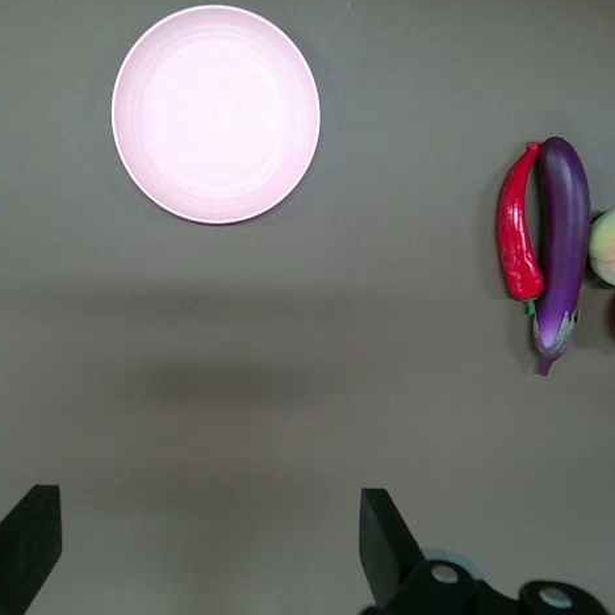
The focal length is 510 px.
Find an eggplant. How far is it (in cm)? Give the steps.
Pixel: (563, 182)
Edge pixels: (560, 357), (564, 140)
Size in the image = √((564 - 560)² + (357 - 140)²) = 217 px
Real size ≈ 22.1 cm
Depth = focal length · real size / size in the image = 510 · 22.1 / 217 = 51.9 cm
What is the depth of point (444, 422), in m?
0.571
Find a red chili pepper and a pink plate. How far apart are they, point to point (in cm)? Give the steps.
Red chili pepper: at (524, 280), depth ≈ 52.2 cm
Pink plate: at (216, 101), depth ≈ 49.5 cm
Difference in the image plane ≈ 36.1 cm
Depth difference = 52.2 - 49.5 = 2.7 cm
Straight-line distance = √(difference in the image plane² + depth difference²) = √(36.1² + 2.7²) = 36.2 cm
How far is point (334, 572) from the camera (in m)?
0.603
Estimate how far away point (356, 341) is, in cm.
55.0
